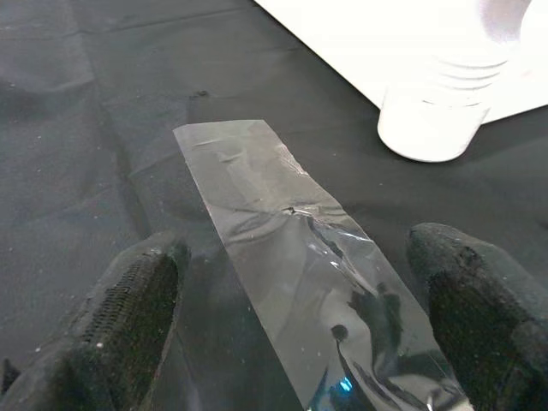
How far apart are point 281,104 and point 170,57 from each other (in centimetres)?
11.0

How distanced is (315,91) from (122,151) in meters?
0.133

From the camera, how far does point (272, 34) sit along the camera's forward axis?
1.009 feet

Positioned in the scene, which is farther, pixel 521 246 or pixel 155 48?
pixel 155 48

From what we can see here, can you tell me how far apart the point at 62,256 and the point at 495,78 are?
199mm

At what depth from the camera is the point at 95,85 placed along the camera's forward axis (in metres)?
0.244

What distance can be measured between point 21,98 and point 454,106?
0.261 meters

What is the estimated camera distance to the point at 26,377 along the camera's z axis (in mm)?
55

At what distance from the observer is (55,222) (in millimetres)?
158

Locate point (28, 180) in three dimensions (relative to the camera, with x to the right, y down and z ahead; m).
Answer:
(-0.126, -0.011, 0.177)

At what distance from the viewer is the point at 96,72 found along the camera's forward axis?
0.257m

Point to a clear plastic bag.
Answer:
(290, 257)

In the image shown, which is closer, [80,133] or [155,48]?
[80,133]

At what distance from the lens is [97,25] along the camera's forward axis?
1.038 feet

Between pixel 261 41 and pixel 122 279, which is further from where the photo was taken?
pixel 261 41

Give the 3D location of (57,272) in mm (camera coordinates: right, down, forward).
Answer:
(-88, 29, 140)

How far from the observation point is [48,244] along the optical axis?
0.149 metres

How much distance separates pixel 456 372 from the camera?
0.250 feet
